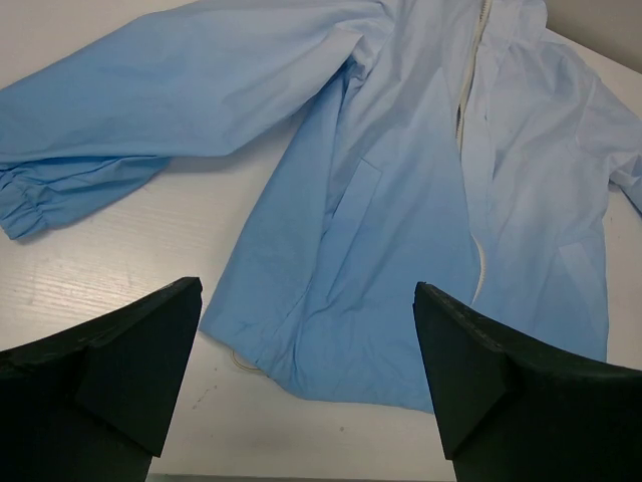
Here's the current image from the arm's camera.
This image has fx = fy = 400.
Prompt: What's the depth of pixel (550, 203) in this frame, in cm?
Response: 52.6 centimetres, roughly.

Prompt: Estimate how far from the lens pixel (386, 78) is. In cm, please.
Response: I'd say 40.8 centimetres.

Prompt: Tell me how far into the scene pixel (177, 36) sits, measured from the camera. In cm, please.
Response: Depth: 39.5 centimetres.

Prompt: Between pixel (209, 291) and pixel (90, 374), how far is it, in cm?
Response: Around 29.9 centimetres, point to point.

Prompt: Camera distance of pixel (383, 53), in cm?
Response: Close to 41.3 centimetres.

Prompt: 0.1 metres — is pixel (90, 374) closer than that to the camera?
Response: Yes.

